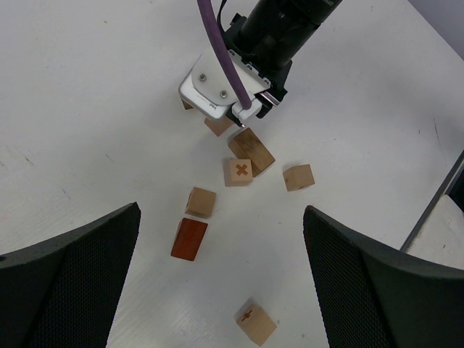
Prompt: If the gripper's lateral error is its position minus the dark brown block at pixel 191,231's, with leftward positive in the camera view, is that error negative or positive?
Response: Negative

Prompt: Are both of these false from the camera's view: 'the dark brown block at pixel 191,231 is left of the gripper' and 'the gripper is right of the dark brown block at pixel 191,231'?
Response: No

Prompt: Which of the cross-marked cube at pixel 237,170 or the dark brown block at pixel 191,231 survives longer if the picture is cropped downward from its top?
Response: The dark brown block

